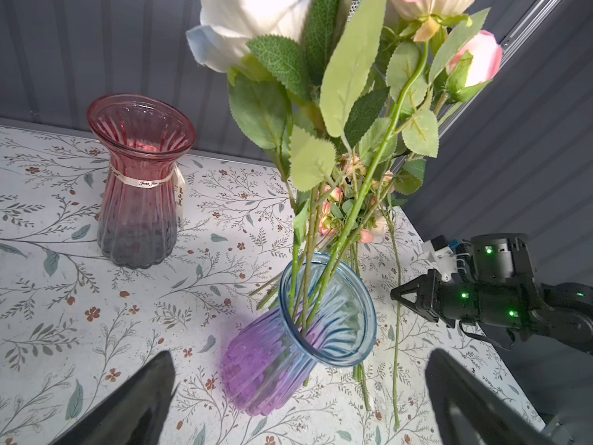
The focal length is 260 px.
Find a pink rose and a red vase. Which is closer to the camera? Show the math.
Pink rose: at (486, 52), depth ≈ 22.9 cm
Red vase: at (146, 132), depth ≈ 31.4 cm
Comparison: 22.9 < 31.4
Closer: pink rose
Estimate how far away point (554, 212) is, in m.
0.608
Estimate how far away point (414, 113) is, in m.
0.215
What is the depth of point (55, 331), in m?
0.306
